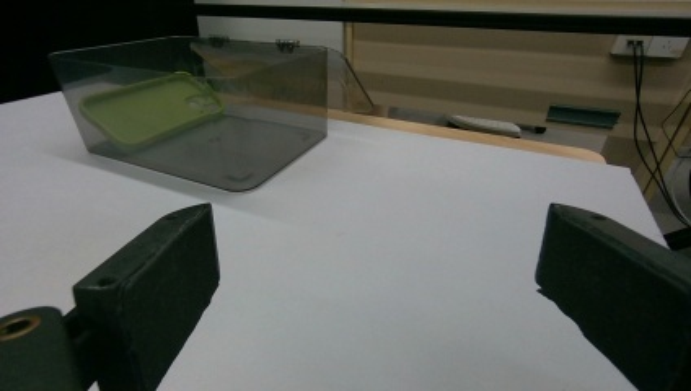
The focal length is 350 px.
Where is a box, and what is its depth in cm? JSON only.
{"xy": [194, 108], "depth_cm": 27.4}
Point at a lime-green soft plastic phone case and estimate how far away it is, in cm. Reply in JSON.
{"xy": [142, 111], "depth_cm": 30.2}
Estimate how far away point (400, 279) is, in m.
0.219
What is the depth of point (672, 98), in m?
1.090
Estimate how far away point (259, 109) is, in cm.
28.9
